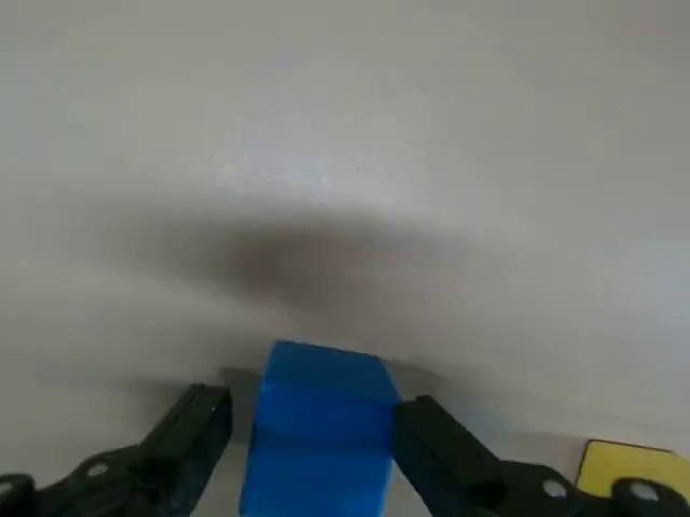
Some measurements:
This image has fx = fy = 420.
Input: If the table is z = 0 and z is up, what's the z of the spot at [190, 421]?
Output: Its height is 6.6 centimetres.
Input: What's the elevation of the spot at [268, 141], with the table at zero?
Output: It's 0.0 centimetres up.
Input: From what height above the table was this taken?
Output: The camera is at 17.8 centimetres.
